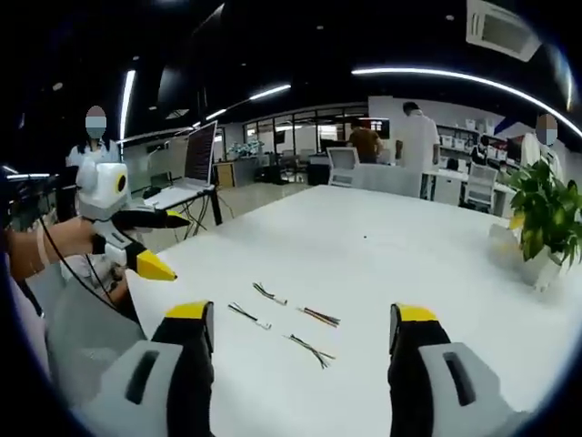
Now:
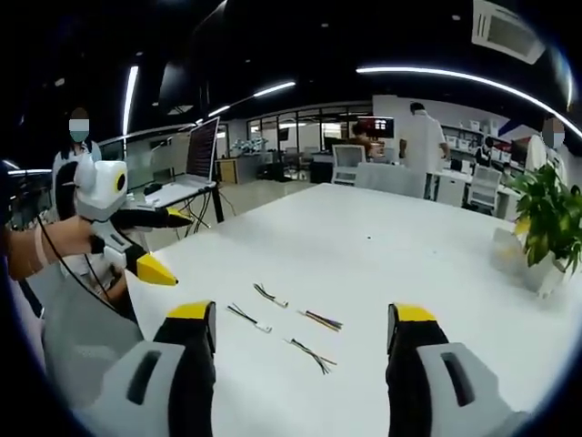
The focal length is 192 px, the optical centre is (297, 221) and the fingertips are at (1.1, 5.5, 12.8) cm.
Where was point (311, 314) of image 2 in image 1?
[309, 311]
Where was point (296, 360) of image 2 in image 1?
[295, 355]
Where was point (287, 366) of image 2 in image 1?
[287, 361]
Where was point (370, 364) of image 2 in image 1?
[369, 358]
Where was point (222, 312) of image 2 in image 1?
[221, 311]
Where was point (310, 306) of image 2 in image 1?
[308, 303]
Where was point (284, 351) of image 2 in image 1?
[283, 347]
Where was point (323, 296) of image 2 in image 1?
[321, 293]
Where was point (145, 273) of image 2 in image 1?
[144, 269]
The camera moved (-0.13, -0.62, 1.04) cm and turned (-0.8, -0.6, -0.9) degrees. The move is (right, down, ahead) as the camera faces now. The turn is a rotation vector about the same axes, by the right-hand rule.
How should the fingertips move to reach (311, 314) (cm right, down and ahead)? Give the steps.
Same point in image 1: (309, 311)
Lens distortion: small
With the camera's turn undone = (309, 311) rotated by (0.8, 0.6, 0.9) degrees = (310, 308)
Shift in y = 308 − 314 = -6 px, too small to triangulate
Depth ≈ 30.1 cm
Right of the camera ≈ 2.3 cm
Down from the camera ≈ 15.9 cm
Offset = (right, down, depth) − fingertips = (2.3, 15.9, 30.1) − (1.1, 5.5, 12.8) = (1.2, 10.4, 17.3) cm
Between the fingers? no
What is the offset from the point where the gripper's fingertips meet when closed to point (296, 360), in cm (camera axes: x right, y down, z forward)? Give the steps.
Same point in image 1: (295, 355)
Lens distortion: too large to triangulate
Depth ≈ 22.0 cm
Right of the camera ≈ -0.1 cm
Down from the camera ≈ 19.6 cm
Offset = (right, down, depth) − fingertips = (-0.1, 19.6, 22.0) − (1.1, 5.5, 12.8) = (-1.2, 14.1, 9.2) cm
Between the fingers? no
